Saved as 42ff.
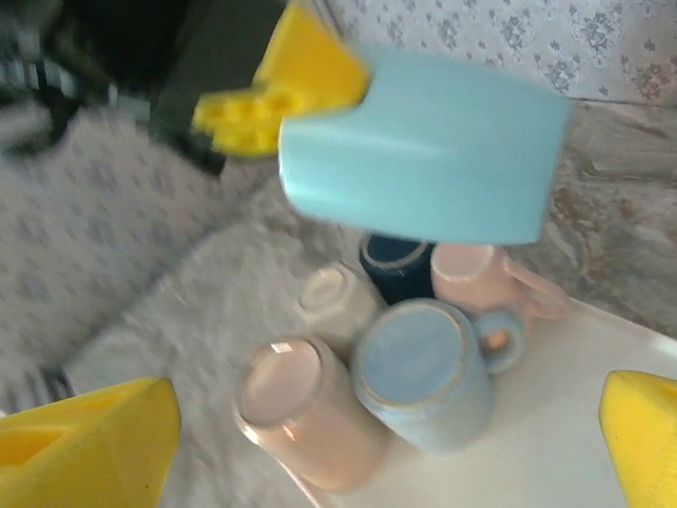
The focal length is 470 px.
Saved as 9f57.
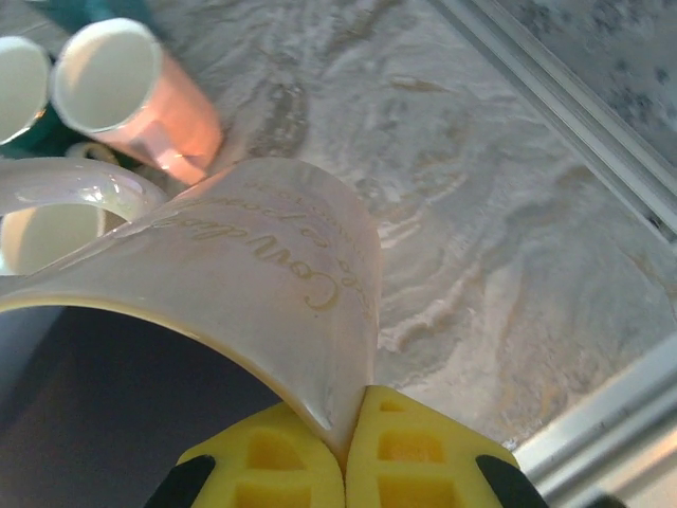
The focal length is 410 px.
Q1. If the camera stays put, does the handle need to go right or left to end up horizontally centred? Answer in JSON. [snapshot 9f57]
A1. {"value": "right"}

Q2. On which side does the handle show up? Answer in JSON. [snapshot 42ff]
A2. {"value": "right"}

